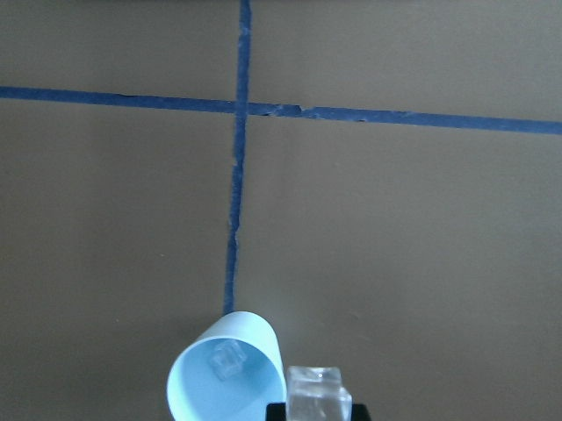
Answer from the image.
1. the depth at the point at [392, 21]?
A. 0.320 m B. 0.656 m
A.
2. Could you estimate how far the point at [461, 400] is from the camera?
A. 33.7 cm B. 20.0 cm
A.
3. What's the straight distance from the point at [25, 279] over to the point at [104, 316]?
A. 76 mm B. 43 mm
A.
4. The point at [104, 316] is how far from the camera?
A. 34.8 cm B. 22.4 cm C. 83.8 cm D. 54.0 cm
A.
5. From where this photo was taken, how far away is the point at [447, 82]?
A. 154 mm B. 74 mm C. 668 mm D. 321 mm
D.
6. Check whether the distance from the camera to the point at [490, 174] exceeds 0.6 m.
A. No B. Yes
A.
